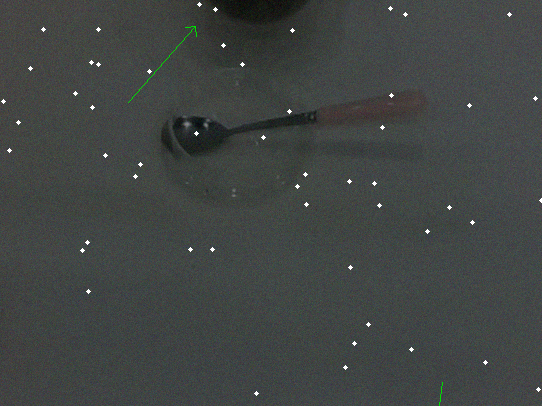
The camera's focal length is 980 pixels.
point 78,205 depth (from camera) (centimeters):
54.6
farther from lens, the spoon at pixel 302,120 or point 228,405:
spoon at pixel 302,120
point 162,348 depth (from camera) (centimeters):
50.0
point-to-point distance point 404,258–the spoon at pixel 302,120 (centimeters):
10.5
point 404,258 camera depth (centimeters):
52.7
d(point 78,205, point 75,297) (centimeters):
5.7
